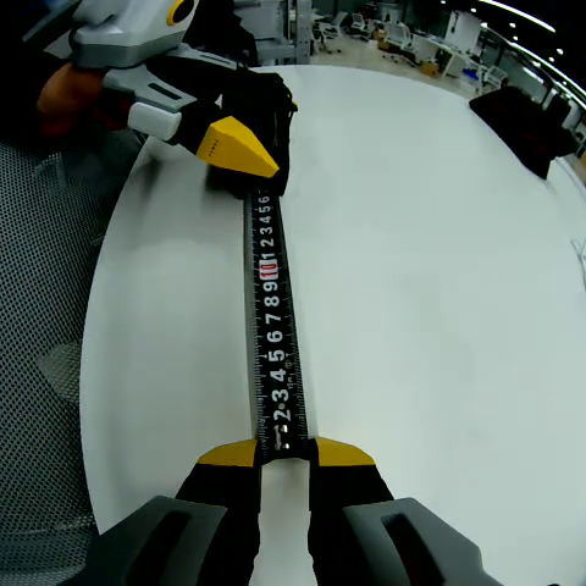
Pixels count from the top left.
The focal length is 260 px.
The tape measure is how far from the camera? about 0.118 metres
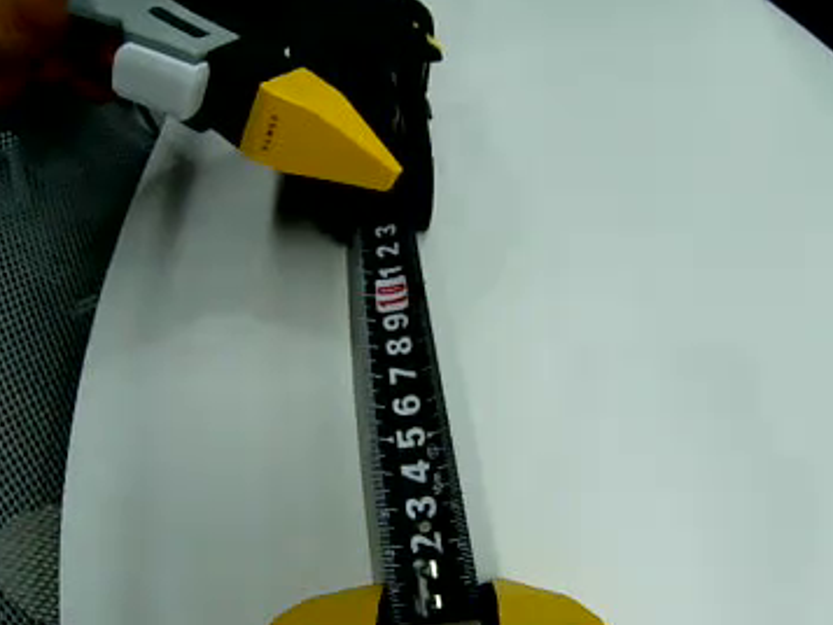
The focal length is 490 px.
The tape measure is how far from the camera? about 0.112 metres
